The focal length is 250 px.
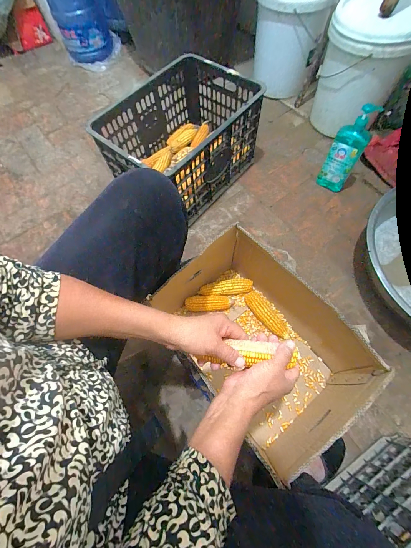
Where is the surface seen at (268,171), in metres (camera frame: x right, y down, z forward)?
(0.266, -0.435, 1.038)

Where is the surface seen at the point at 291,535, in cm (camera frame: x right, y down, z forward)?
(10.8, 32.8, 30.8)

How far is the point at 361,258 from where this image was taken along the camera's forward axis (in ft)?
2.70

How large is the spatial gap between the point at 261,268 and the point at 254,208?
0.29 meters

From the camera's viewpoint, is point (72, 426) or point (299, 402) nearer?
point (72, 426)

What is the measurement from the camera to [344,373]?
1.975 ft

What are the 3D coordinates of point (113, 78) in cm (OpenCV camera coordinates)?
(-50.4, -106.9, 134.3)

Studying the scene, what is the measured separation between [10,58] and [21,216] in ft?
4.24

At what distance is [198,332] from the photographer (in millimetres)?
333

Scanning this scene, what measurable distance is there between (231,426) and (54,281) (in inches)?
10.81

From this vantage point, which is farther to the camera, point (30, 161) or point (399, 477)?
point (30, 161)

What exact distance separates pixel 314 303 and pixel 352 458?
387mm

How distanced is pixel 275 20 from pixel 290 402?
5.002 feet

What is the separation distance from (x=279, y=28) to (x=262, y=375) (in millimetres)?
1494

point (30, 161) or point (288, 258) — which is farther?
point (30, 161)

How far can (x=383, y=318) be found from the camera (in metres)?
0.74

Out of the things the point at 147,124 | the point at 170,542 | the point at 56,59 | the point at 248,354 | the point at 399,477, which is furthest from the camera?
the point at 56,59

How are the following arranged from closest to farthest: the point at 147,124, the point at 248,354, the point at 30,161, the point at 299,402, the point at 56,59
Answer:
the point at 248,354
the point at 299,402
the point at 147,124
the point at 30,161
the point at 56,59

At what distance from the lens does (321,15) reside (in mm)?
1071

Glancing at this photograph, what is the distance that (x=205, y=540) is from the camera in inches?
8.56

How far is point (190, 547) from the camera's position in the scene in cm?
21.0

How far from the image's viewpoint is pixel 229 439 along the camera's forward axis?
270mm

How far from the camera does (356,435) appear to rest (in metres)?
0.62
